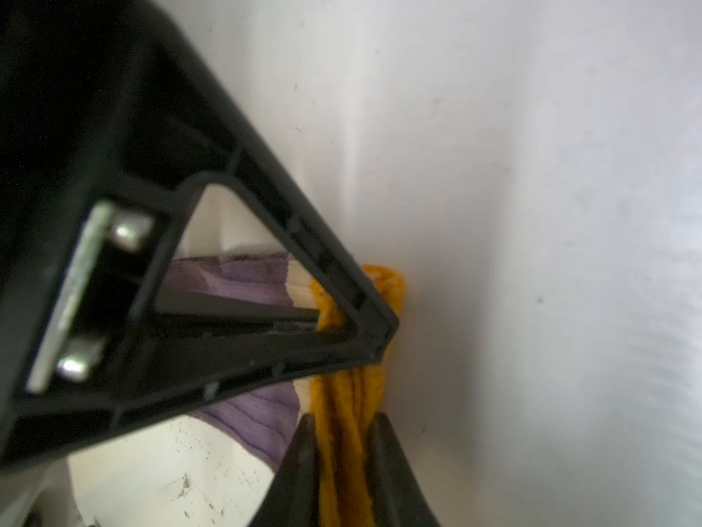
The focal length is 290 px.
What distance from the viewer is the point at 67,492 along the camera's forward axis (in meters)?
0.092

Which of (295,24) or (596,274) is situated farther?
(295,24)

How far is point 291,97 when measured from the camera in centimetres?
10.8

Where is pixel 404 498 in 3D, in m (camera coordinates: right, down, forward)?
(0.011, 0.046, 0.061)

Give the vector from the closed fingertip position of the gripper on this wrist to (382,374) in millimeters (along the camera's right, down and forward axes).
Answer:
(13, -17, 3)

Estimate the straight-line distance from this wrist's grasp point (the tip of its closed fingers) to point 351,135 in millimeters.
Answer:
90

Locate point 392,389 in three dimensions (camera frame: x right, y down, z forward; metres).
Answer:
(0.014, 0.040, 0.101)

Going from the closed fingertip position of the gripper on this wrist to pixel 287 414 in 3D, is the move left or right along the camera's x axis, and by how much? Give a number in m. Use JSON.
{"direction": "left", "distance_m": 0.025}

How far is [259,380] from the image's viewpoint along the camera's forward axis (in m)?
0.065

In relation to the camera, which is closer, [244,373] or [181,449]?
[244,373]

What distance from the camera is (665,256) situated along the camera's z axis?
0.060 meters

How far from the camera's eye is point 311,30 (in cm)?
10.0

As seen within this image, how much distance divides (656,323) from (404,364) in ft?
0.201

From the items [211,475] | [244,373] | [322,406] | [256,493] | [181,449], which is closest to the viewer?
[244,373]

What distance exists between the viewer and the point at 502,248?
0.076 m

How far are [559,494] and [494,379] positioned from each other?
0.098ft

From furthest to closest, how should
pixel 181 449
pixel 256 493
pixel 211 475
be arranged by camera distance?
pixel 181 449
pixel 211 475
pixel 256 493

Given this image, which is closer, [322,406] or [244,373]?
[244,373]

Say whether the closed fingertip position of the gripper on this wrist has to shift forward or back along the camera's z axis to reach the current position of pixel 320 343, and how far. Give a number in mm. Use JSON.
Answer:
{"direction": "back", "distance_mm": 21}

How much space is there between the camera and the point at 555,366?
0.073 m

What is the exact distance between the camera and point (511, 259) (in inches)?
2.97

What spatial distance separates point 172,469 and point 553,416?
10.65 inches

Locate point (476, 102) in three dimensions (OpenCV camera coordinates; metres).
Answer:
(0.032, -0.038, 0.075)

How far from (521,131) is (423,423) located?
0.084 meters

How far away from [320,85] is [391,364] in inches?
3.65

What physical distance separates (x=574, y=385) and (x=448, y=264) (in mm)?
40

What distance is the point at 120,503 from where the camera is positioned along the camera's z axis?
13.11 inches
